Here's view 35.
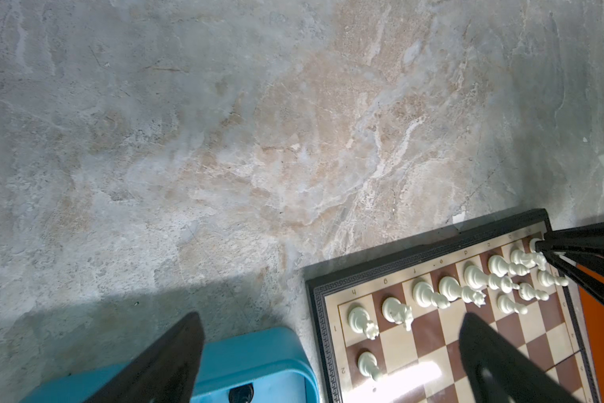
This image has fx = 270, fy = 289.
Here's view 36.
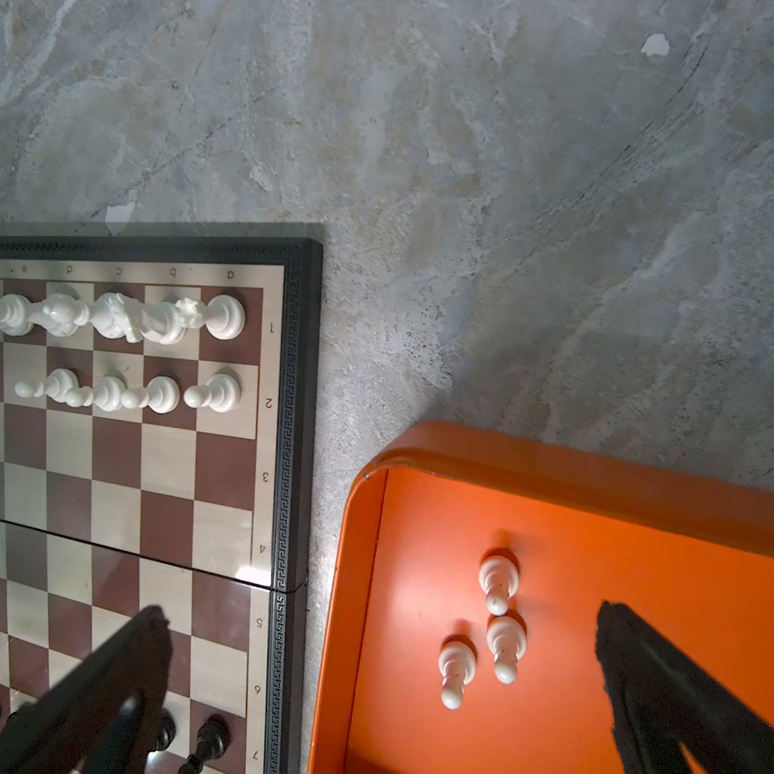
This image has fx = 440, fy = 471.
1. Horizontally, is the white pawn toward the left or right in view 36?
left
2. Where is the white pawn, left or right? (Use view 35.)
right
